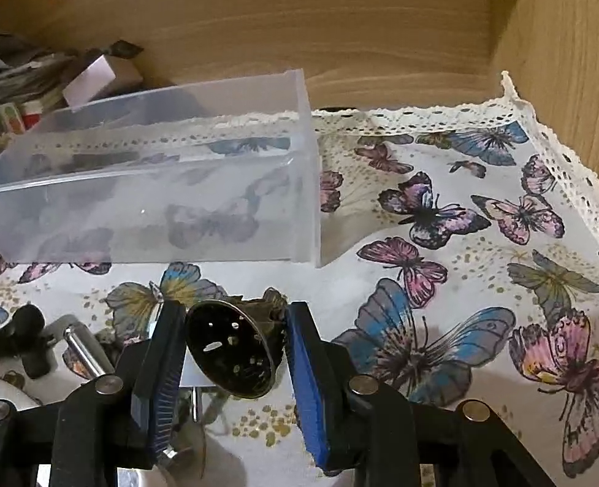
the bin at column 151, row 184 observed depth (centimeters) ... 20
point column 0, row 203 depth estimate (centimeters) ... 20
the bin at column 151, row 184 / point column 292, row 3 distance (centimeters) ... 29
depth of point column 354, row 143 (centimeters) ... 35
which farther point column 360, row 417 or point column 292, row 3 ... point column 292, row 3
